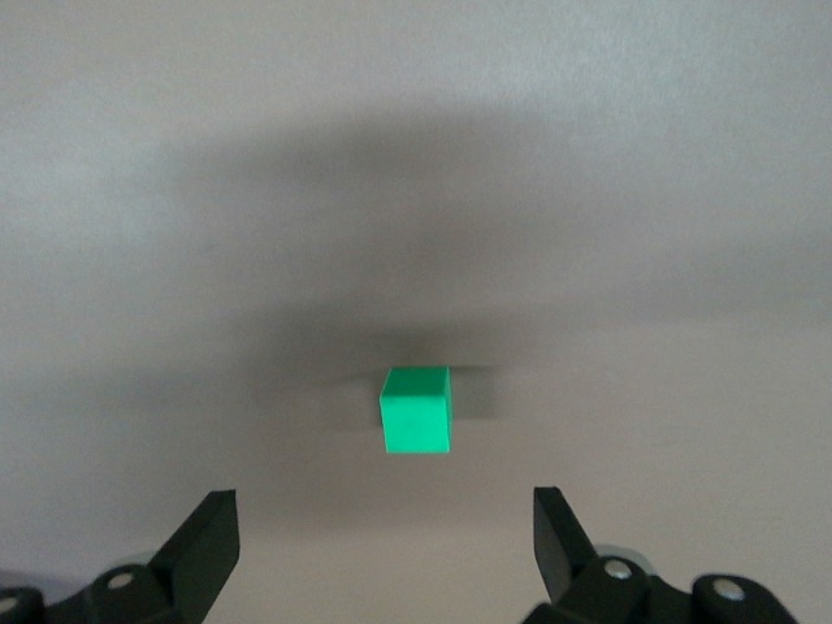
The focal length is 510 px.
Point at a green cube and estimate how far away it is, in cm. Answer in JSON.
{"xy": [417, 412], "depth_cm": 26.6}
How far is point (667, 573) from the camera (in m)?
0.330
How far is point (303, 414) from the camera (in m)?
0.316
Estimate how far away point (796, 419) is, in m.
0.280
